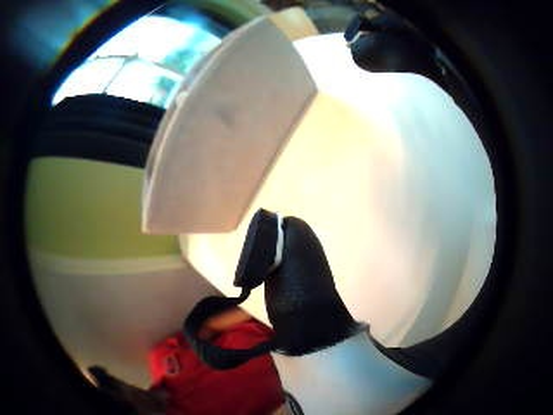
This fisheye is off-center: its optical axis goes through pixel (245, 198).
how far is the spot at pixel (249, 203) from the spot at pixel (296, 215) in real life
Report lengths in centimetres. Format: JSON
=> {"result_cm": 8.9}
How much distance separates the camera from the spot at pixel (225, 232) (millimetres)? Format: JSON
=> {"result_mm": 257}
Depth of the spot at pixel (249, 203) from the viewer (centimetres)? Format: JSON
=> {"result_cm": 24.2}
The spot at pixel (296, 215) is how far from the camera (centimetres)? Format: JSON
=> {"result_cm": 18.4}
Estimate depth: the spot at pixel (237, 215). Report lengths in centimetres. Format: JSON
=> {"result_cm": 24.1}
